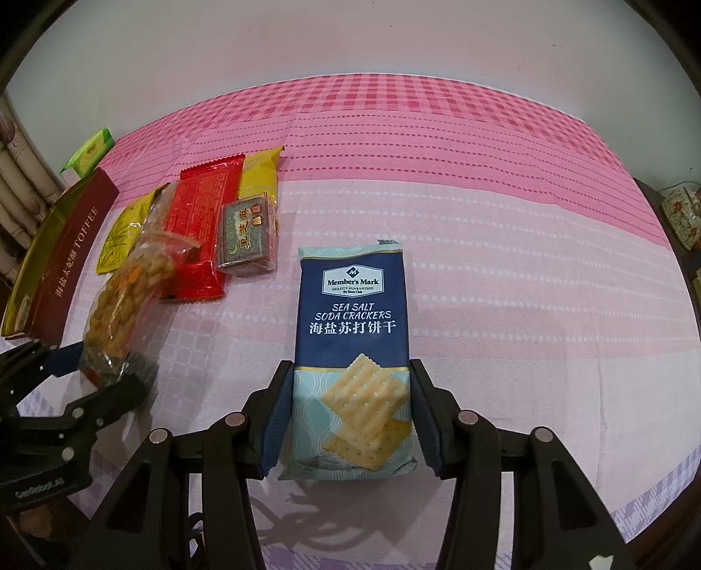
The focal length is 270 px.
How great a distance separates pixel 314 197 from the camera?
18.5 cm

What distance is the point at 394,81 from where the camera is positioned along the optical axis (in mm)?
295

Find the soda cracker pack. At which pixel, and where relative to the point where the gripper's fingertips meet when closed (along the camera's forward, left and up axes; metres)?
(354, 350), offset (-0.016, -0.001, 0.014)

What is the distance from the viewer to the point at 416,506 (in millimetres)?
95

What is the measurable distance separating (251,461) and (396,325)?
0.08 meters

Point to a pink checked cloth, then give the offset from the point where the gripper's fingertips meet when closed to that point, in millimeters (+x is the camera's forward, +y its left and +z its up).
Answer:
(438,145), offset (78, -81, 176)

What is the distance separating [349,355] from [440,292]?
65mm

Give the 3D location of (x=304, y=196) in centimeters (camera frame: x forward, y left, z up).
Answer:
(18.7, 3.2, 7.5)

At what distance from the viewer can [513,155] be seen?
200 mm

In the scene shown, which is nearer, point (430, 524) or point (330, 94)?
point (430, 524)

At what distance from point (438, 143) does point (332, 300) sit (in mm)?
190

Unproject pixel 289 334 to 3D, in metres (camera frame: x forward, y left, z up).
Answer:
(0.139, 0.031, -0.019)

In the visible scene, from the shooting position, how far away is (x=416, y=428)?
9.3cm

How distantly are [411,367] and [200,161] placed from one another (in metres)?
0.29

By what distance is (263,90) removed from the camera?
0.33 meters

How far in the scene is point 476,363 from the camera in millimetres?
124

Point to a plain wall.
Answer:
[350,39]

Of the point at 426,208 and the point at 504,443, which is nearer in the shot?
the point at 504,443

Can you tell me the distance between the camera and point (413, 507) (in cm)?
9.5

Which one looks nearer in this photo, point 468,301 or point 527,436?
point 527,436
